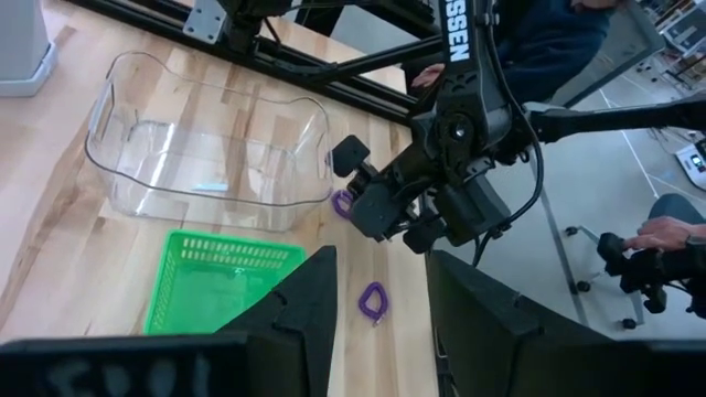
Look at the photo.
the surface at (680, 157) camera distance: 380.2 centimeters.
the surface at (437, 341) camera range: 50.0 centimeters.
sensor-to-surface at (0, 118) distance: 40.2 centimeters.
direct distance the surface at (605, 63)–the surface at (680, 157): 344.6 centimeters.
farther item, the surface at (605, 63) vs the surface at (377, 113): The surface at (605, 63).
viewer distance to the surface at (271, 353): 4.4 centimeters.
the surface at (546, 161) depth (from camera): 262.7 centimeters.
